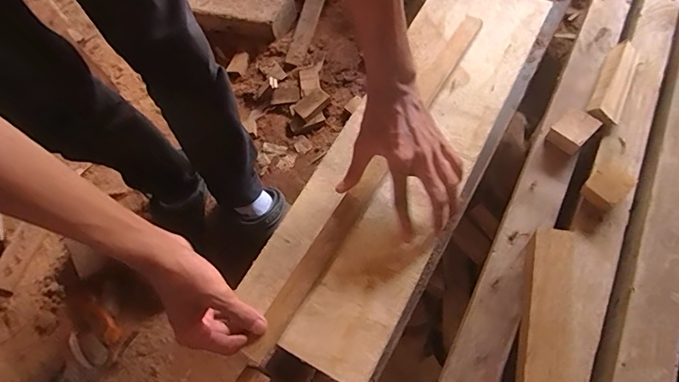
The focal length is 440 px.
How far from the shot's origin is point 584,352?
0.421 m

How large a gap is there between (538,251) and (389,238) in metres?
0.155

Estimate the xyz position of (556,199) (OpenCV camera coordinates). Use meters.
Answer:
(0.255, 0.010, 0.497)

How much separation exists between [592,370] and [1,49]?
0.764m

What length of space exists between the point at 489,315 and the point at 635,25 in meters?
0.474

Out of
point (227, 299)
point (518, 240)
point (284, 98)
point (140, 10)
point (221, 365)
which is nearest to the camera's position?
point (227, 299)

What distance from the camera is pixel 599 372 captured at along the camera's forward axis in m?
0.423

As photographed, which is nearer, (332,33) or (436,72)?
(436,72)

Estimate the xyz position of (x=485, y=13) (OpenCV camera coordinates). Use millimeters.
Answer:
(214, -259, 617)

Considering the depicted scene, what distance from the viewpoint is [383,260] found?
1.571 feet

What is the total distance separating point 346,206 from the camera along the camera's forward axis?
0.512 meters

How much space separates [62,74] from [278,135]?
53.9 centimetres

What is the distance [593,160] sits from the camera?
51.4 cm

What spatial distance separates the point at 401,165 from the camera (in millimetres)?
442

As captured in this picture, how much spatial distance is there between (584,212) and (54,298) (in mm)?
1006

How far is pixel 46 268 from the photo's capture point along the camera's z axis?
98.0cm

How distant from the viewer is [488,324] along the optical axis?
449mm

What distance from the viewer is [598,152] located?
20.13 inches

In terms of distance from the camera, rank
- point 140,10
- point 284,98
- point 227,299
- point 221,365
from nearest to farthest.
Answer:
point 227,299
point 140,10
point 221,365
point 284,98

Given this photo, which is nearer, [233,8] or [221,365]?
[221,365]

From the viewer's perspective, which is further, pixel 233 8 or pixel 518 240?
pixel 233 8

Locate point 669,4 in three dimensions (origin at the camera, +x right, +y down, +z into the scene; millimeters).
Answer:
(482, -272, 598)

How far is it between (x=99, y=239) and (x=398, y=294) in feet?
0.932
